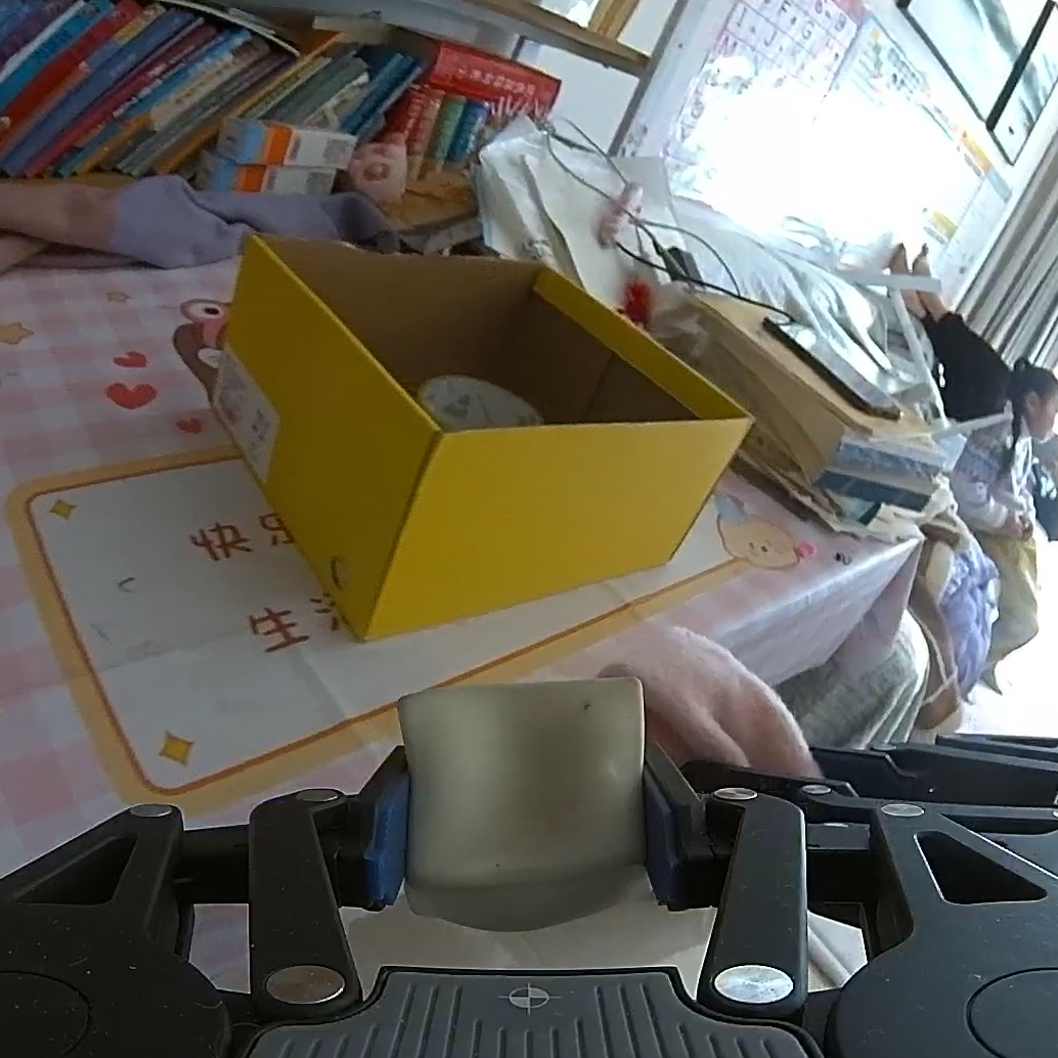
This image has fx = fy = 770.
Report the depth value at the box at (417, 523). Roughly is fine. About 0.31 metres.
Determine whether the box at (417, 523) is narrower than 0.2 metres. No
